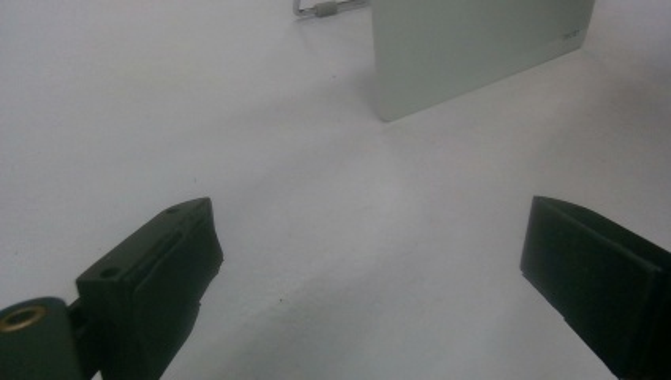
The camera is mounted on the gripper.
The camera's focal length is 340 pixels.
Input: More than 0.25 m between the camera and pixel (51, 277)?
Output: no
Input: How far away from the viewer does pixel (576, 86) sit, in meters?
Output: about 0.253 m
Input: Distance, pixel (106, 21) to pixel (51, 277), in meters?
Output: about 0.214 m
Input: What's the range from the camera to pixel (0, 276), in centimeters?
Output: about 13.8 cm
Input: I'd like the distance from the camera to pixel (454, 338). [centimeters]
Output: about 13.6 cm
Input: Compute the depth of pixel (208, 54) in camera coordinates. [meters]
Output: about 0.243 m
